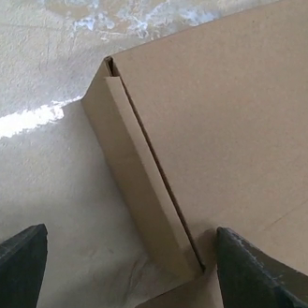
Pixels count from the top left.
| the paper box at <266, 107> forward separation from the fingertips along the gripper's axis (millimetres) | 51 |
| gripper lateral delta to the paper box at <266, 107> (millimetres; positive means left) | -61 |
